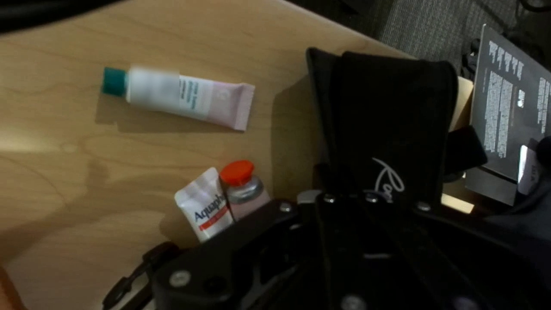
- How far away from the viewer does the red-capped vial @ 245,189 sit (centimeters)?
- It's 16 cm away.
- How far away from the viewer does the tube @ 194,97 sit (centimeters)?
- It's 15 cm away.
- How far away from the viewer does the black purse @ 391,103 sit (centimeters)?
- It's 16 cm away.
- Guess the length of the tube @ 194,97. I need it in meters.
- I'd say 0.07 m.
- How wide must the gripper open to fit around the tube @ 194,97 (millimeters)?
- 18 mm or so.
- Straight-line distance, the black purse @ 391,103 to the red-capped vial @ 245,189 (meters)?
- approx 0.09 m
